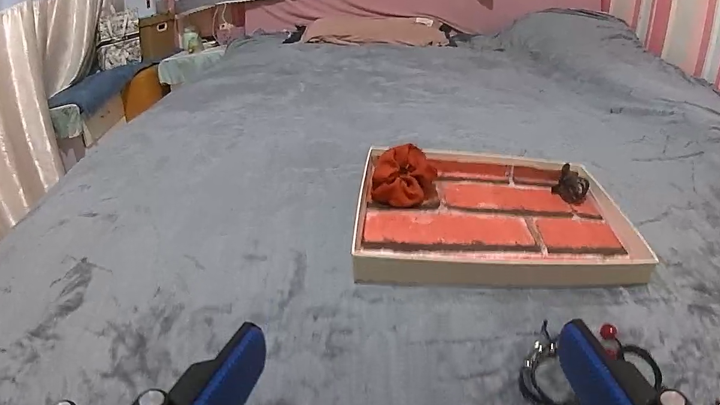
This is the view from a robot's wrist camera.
[request] What's the orange scrunchie's width, in mm?
[reply] I'd put it at 81 mm.
[request] How far does the camera sit from the black hair clip, in mm?
[reply] It's about 489 mm away.
